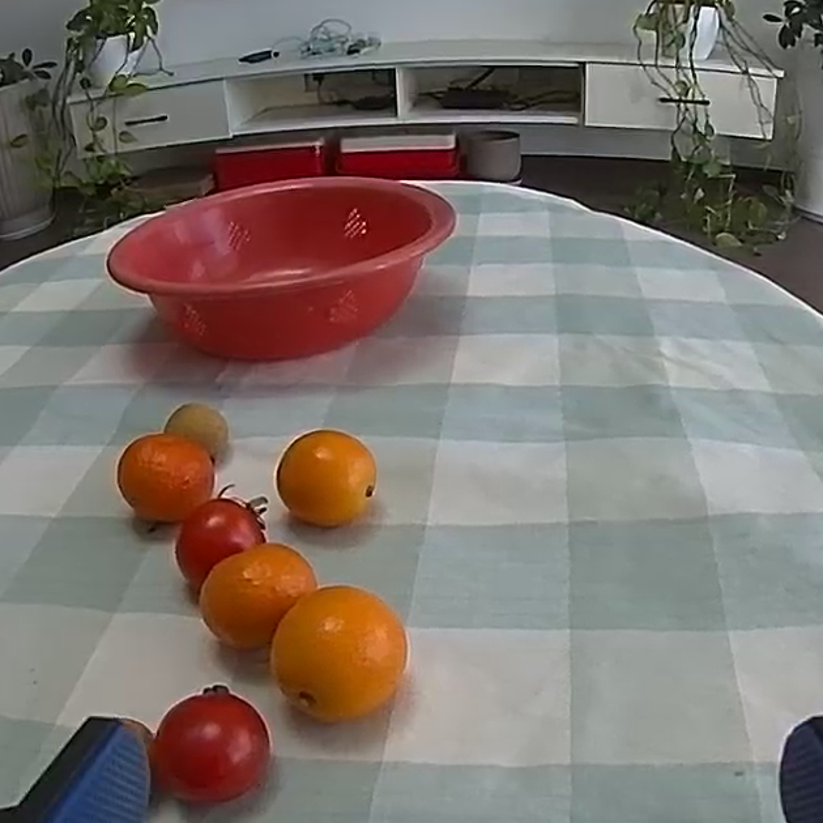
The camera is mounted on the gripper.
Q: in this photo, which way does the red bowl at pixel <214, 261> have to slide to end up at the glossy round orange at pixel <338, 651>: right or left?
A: right
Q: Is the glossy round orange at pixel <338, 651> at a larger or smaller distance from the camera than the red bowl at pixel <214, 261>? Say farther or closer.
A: closer
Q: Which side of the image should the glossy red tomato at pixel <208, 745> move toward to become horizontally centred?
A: right
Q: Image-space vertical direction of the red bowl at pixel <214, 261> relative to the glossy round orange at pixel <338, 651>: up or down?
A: up
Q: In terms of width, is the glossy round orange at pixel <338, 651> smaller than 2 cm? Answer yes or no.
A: No
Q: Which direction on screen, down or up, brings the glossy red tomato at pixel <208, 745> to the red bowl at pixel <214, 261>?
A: up
